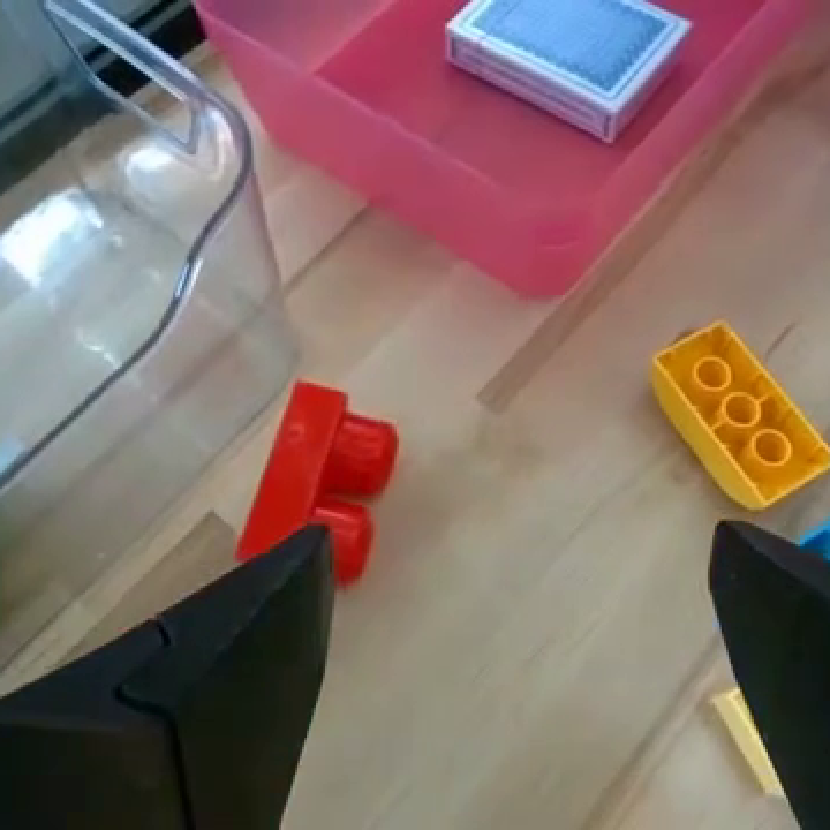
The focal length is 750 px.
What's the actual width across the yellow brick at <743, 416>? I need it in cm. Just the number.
3.8

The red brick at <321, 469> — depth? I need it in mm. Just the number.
244

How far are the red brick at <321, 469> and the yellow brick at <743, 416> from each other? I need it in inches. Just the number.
5.8

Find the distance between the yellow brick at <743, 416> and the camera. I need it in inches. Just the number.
10.3

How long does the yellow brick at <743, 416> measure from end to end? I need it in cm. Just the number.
6.5

